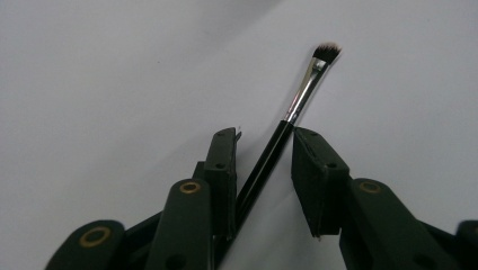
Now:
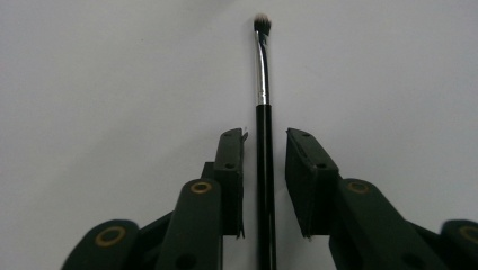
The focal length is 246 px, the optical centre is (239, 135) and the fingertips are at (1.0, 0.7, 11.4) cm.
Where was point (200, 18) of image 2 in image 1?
[216, 41]
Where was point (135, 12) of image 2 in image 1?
[151, 31]
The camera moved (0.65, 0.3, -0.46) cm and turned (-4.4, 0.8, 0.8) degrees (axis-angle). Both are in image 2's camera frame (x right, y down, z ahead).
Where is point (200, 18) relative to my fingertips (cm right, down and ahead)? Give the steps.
In image 1: (216, 41)
Lens distortion: small
Without the rotation = (216, 41) rotated by (4.4, -0.8, -0.8) degrees = (210, 19)
Disparity in x = 210 - 200 = 10 px
Pixels from centre = 210 - 239 = -29 px
Depth = (focal length · move right - pixels from centre · move ahead) / disparity = (246 · 0.65 - (-29) · (-0.46)) / 10 = (159.9 - 13.34) / 10 = 146.56 / 10 = 14.7 cm
Right of the camera = (x - centre x) · depth / focal length = (200 - 239) · 14.7 / 246 = -2.3 cm
Down from the camera = (y - centre y) · depth / focal length = (18 - 135) · 14.7 / 246 = -7.0 cm
Offset = (right, down, depth) - fingertips = (-2.3, -7.0, 14.7) - (1.0, 0.7, 11.4) = (-3.3, -7.7, 3.3) cm
If I closed now, would that point be between the fingertips? no
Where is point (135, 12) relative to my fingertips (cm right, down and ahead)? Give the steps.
In image 1: (151, 31)
Lens distortion: small
Without the rotation = (151, 31) rotated by (4.4, -0.8, -0.8) degrees = (142, 9)
Disparity in x = 142 - 135 = 7 px, too small to triangulate
Estimated depth ≈ 13.9 cm
Right of the camera = (x - centre x) · depth / focal length = (135 - 239) · 13.9 / 246 = -5.9 cm
Down from the camera = (y - centre y) · depth / focal length = (12 - 135) · 13.9 / 246 = -7.0 cm
Offset = (right, down, depth) - fingertips = (-5.9, -7.0, 13.9) - (1.0, 0.7, 11.4) = (-6.9, -7.7, 2.5) cm
If I closed now, would that point be between the fingertips? no
